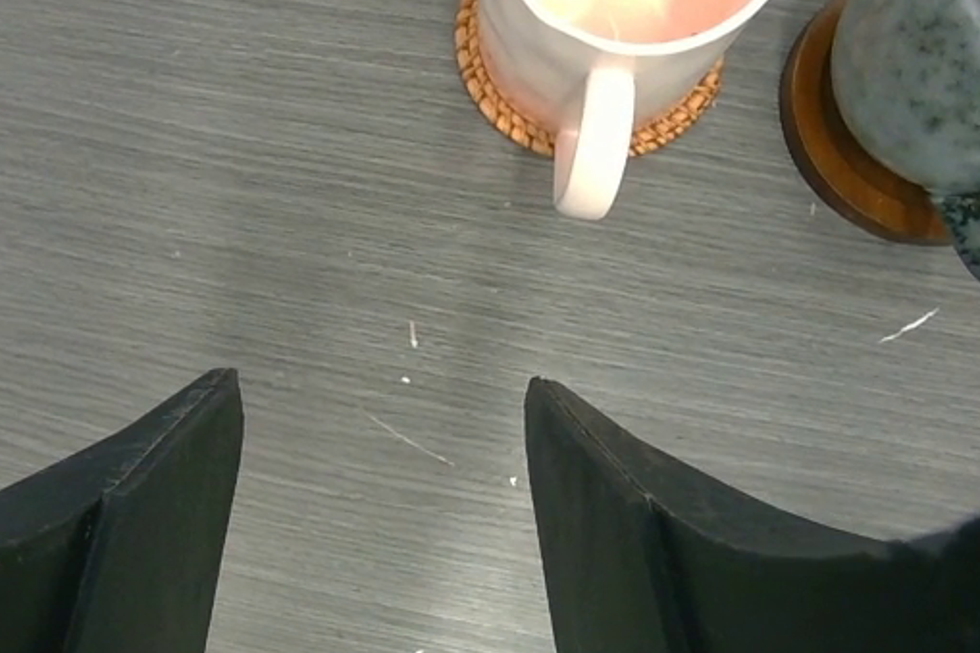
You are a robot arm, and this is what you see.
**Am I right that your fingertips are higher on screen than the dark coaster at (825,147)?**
No

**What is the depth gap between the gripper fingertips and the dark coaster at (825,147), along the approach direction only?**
14.1 cm

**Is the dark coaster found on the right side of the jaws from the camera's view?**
Yes

